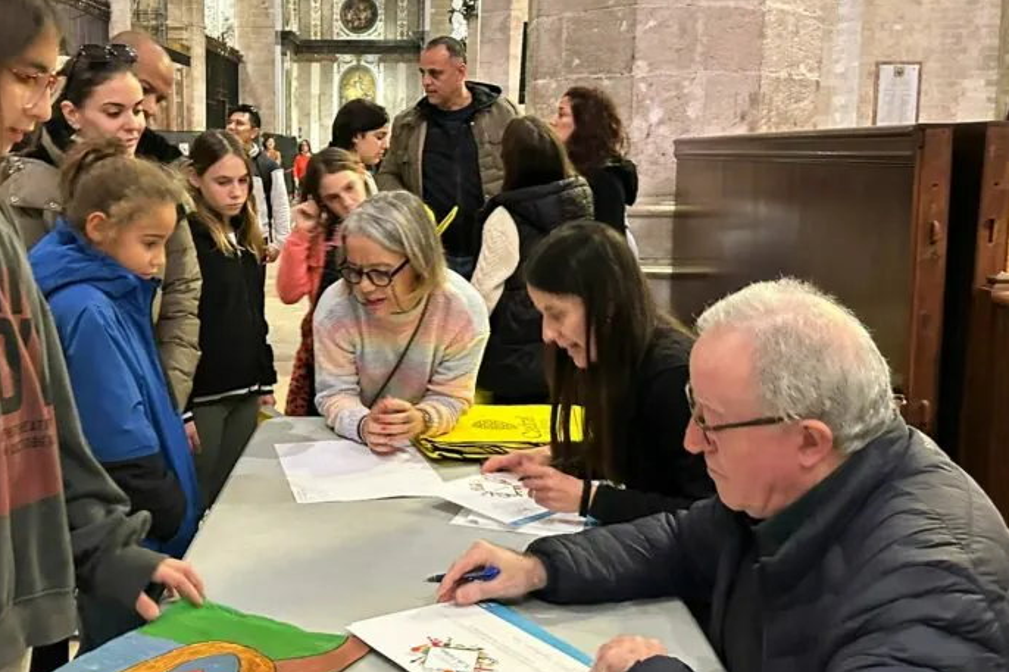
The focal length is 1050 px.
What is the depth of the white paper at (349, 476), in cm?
224.4
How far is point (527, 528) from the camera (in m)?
1.940
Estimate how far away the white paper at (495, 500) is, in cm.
208.8
